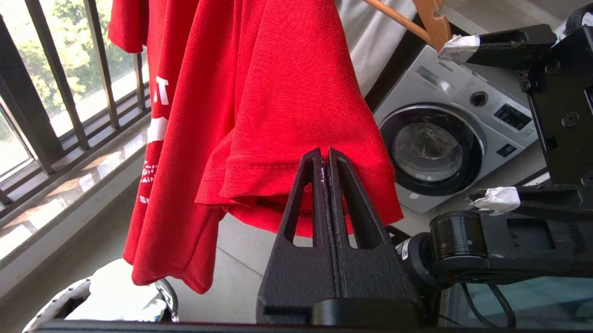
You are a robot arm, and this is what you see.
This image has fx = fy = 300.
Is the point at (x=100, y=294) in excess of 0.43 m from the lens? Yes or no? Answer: Yes
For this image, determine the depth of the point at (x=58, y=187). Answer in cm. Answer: 89.8 cm
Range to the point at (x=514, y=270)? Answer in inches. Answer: 13.4 in
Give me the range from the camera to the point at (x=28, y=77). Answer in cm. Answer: 72.8 cm
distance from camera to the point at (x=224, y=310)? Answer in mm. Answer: 1163 mm
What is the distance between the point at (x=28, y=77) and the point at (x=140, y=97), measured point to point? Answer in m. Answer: 0.417 m
